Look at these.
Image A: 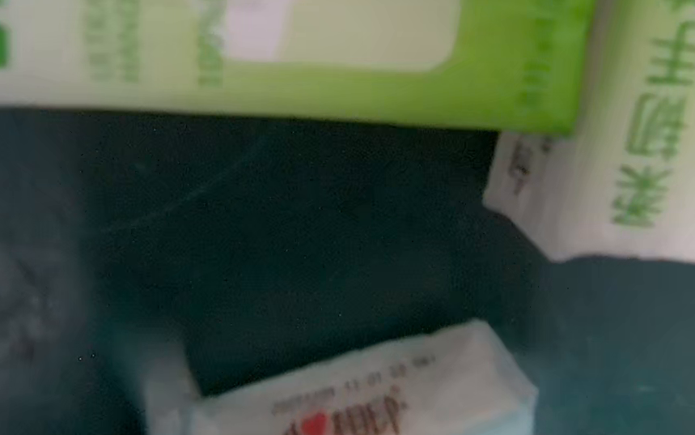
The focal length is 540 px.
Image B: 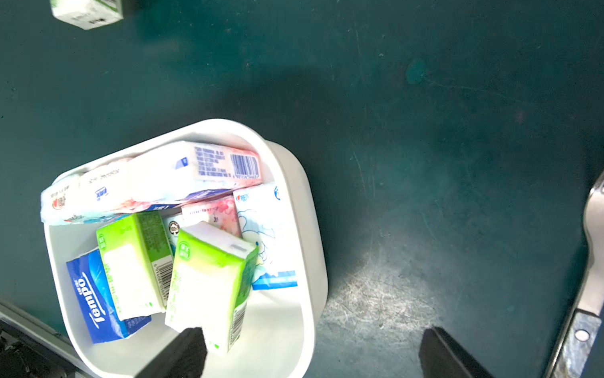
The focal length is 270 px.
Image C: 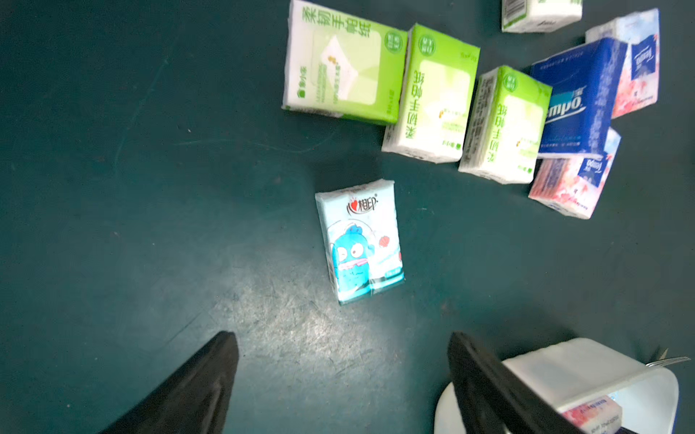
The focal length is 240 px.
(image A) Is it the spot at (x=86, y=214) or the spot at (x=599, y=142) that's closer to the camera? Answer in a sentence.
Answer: The spot at (x=599, y=142) is nearer the lens.
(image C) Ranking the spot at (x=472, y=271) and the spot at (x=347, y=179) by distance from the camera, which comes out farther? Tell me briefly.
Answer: The spot at (x=472, y=271).
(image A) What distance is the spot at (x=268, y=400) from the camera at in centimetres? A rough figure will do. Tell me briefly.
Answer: 9 cm, roughly.
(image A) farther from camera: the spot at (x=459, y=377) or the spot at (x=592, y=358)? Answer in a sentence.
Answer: That's the spot at (x=592, y=358).
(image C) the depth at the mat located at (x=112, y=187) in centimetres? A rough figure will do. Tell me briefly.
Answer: Close to 15 cm.
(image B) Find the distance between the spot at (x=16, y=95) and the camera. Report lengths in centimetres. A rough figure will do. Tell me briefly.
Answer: About 36 cm.
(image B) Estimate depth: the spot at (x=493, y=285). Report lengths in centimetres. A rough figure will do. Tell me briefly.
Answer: About 18 cm.
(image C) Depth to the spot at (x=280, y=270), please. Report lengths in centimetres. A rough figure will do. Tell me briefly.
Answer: Roughly 18 cm.
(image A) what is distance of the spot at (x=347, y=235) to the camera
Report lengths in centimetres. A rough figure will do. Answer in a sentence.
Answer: The depth is 9 cm.
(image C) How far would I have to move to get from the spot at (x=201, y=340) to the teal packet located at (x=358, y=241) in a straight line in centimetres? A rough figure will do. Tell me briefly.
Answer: Roughly 13 cm.
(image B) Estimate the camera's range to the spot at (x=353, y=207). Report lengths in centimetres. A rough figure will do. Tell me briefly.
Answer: Maybe 21 cm.
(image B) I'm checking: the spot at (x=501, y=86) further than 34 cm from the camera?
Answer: Nope.
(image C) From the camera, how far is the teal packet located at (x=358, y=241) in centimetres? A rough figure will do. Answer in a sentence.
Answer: It's roughly 16 cm from the lens.
